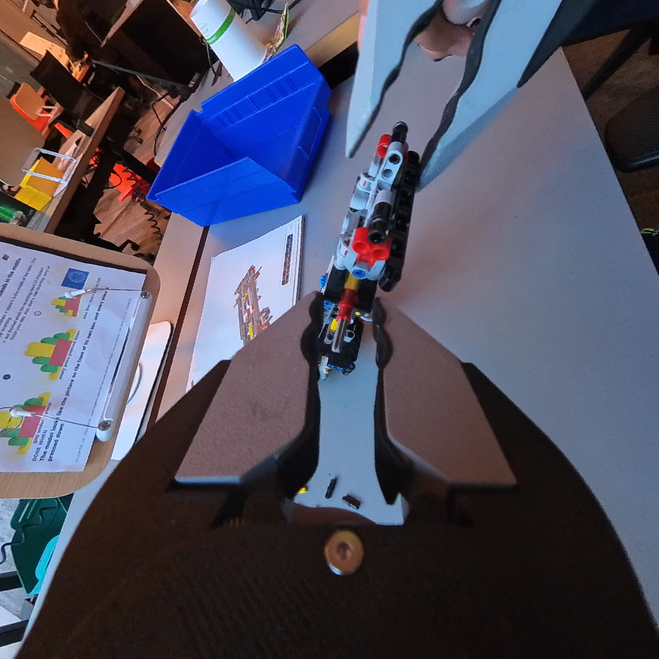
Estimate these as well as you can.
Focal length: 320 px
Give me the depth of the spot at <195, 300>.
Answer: That's 55.8 cm.
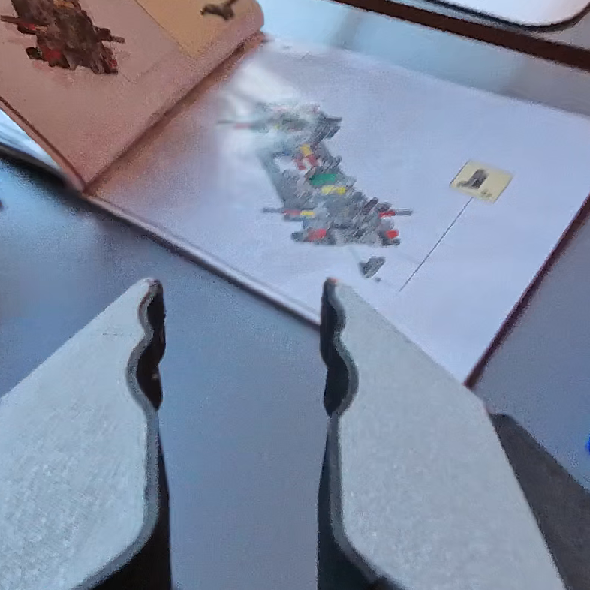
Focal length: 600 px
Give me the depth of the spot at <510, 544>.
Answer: That's 7.4 cm.
